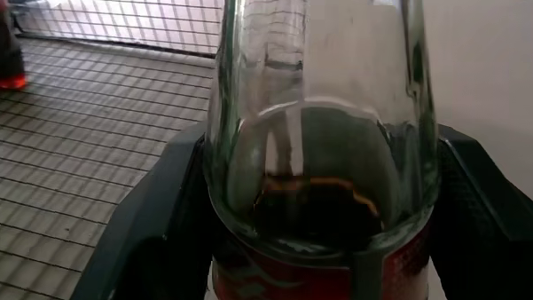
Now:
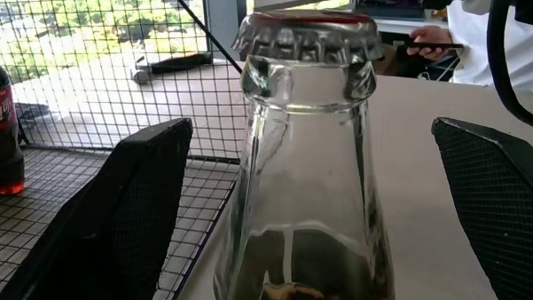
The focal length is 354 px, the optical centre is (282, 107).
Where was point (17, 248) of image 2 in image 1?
[31, 149]
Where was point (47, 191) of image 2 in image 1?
[54, 87]
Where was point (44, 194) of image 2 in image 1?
[51, 91]
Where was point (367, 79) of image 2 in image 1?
moved
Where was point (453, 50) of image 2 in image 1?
out of view
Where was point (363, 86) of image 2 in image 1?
moved
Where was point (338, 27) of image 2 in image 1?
moved
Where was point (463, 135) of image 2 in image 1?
on the gripper
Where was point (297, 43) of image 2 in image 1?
moved
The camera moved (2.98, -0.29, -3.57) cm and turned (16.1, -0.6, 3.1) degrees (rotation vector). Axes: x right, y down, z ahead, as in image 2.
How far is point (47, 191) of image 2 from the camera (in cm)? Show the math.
Match in image 1: (54, 87)
Lens distortion: small
With the camera's turn undone = (54, 87) rotated by (-16.1, 0.6, -3.1) degrees = (55, 200)
Disparity in y = 200 − 191 = 9 px, too small to triangulate
Estimated depth ≈ 30.2 cm
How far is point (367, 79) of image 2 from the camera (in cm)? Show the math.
Match in image 1: it moved, so can't triangulate
Estimated depth ≈ 8.5 cm
